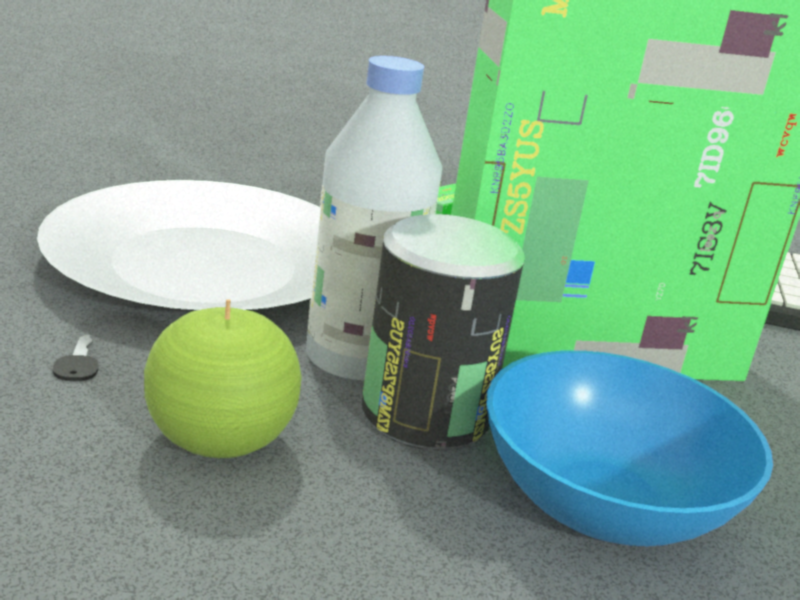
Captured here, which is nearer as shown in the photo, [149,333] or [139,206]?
[149,333]

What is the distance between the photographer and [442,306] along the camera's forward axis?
485mm

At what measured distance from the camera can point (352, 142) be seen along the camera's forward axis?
53.4 centimetres

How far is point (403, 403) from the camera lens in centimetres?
51.4

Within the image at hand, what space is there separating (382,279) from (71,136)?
51.2 cm

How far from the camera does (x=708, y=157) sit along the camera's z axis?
1.855ft

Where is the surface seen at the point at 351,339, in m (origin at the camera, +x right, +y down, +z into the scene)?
(-0.028, 0.023, 0.571)

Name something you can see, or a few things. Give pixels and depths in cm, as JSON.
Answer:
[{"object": "plate", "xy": [186, 244], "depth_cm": 71.3}, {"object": "bottle", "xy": [362, 205], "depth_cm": 53.5}]

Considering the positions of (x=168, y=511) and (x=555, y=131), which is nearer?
(x=168, y=511)

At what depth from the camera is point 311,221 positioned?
2.454 feet

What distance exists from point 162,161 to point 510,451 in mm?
531

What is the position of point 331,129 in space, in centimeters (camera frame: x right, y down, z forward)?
(-7.2, -17.9, 102.7)

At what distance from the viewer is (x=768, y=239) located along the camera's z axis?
597mm

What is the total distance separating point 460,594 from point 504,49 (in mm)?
277

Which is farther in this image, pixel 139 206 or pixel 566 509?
pixel 139 206

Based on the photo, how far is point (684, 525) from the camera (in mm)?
432

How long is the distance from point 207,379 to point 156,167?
17.62 inches

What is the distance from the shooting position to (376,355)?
1.706 feet
